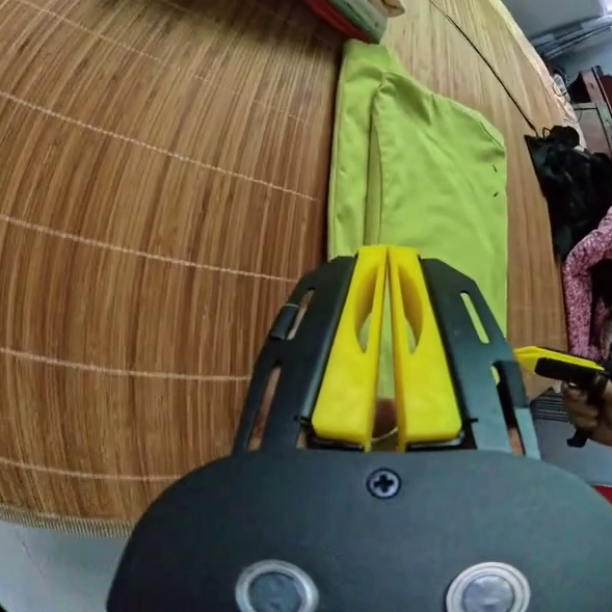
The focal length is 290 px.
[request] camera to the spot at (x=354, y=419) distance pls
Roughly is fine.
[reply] From the viewpoint of this photo, the spot at (x=354, y=419) is 68 mm away.
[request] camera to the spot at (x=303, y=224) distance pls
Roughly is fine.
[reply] From the viewpoint of this photo, the spot at (x=303, y=224) is 227 mm away.
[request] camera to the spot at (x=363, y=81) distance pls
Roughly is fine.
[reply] From the viewpoint of this photo, the spot at (x=363, y=81) is 239 mm away.
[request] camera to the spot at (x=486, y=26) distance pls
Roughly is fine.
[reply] From the viewpoint of this photo, the spot at (x=486, y=26) is 491 mm away.
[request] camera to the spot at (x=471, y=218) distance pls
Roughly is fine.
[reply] From the viewpoint of this photo, the spot at (x=471, y=218) is 347 mm away.
